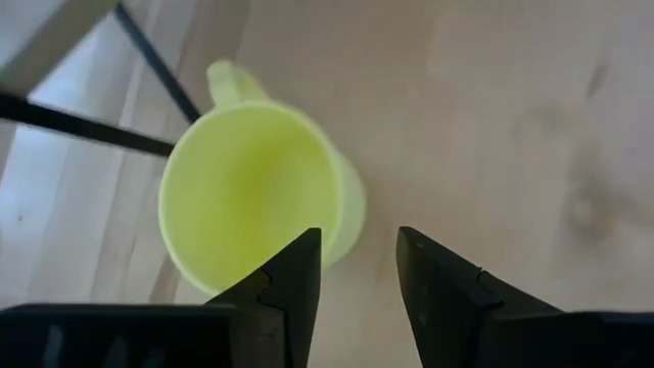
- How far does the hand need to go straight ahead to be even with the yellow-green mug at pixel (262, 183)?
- Around 85 millimeters forward.
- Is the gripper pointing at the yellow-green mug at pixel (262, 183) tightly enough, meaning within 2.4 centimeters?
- No
